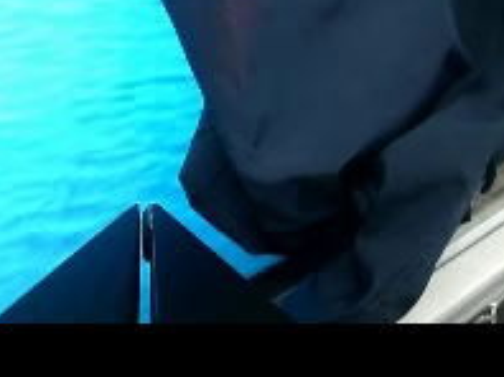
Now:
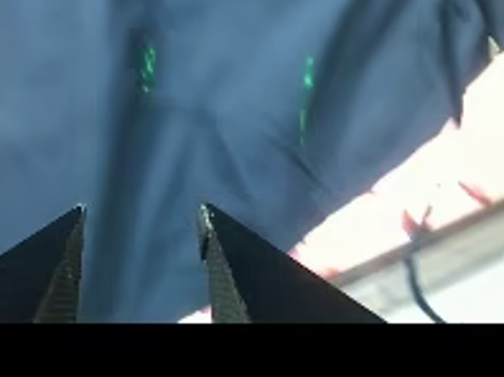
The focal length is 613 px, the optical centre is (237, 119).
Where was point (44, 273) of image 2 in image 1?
on the gripper
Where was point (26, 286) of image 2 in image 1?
on the gripper
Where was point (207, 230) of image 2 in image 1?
on the gripper
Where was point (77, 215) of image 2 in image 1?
on the gripper
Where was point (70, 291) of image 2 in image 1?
on the gripper
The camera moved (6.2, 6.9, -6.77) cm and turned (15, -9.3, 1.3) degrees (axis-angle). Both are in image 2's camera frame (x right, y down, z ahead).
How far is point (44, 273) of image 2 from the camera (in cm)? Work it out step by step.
In image 1: it moves with the camera, so can't triangulate
Estimated depth ≈ 11.7 cm
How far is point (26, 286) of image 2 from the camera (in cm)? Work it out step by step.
In image 1: it moves with the camera, so can't triangulate
Estimated depth ≈ 11.0 cm
